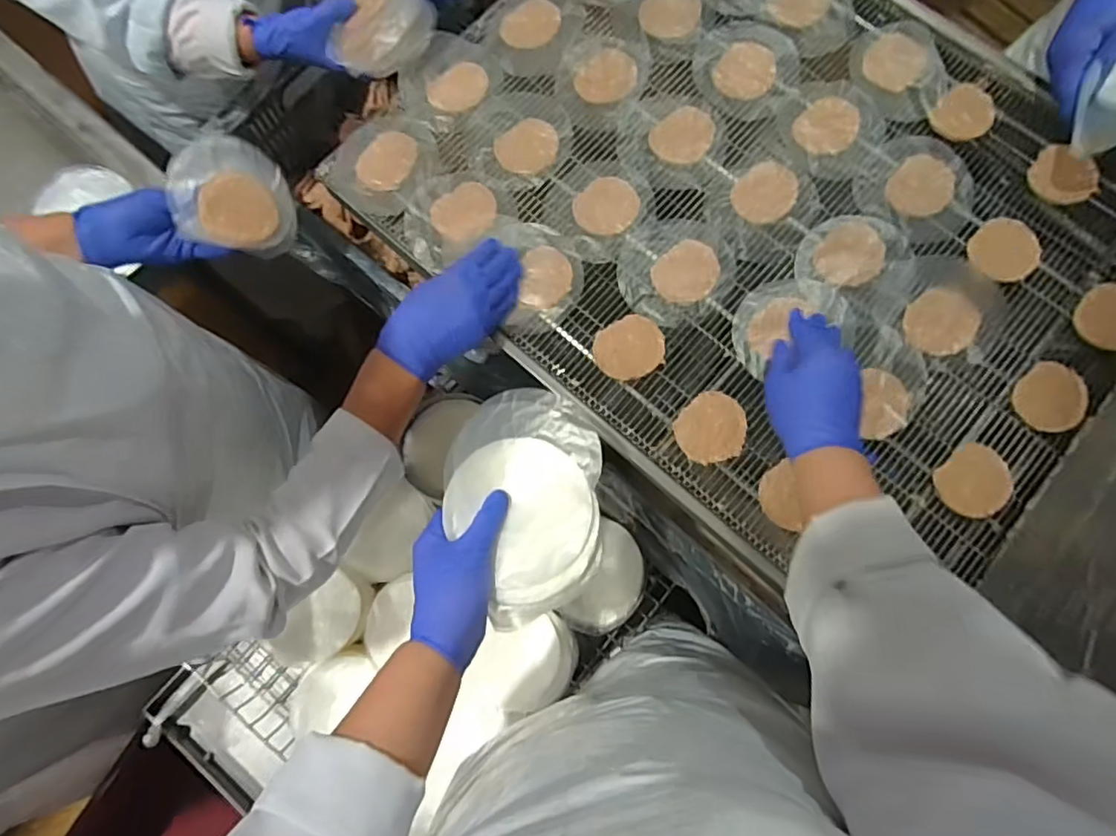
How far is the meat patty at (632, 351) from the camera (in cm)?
60.3
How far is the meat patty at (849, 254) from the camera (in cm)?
61.8
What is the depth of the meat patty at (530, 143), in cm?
65.5
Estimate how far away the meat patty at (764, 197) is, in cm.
64.0
